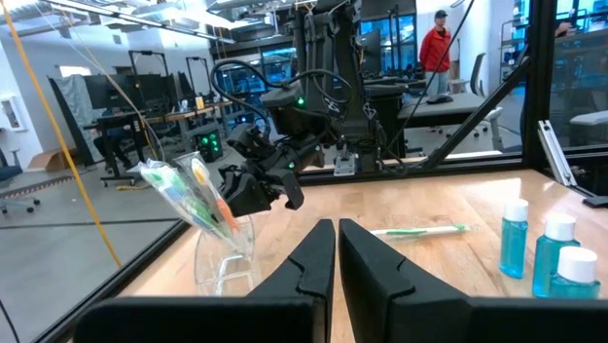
between point 8,286 and point 511,268 which is further from camera
Answer:
point 8,286
Looking at this photo, what's the depth of point 250,30 (meters)?
Answer:
4.67 metres
Depth reading at the holder @ 229,230 (meters)?
Answer:
0.38 metres
Which one is more in the foreground, point 413,39 or point 163,83?
Answer:
point 413,39
How much distance lies between the holder @ 229,230 and point 8,286, point to point (meters)?
Answer:
2.72 metres
Looking at this photo, what's the depth of point 370,177 (meters)?
Answer:
0.74 metres
